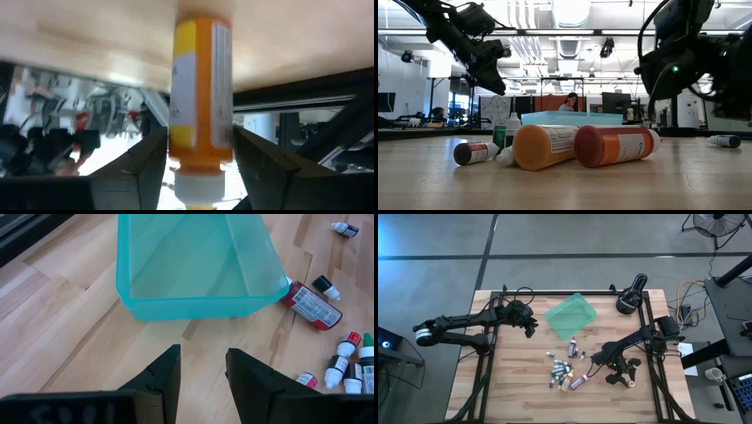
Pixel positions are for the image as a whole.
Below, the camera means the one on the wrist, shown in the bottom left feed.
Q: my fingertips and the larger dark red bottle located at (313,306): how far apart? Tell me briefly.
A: My estimate: 22.0 centimeters.
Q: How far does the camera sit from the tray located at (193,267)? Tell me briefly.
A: It's roughly 28.1 centimeters from the lens.
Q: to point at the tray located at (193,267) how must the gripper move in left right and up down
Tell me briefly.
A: Approximately 0.4 centimeters left and 3.4 centimeters up.
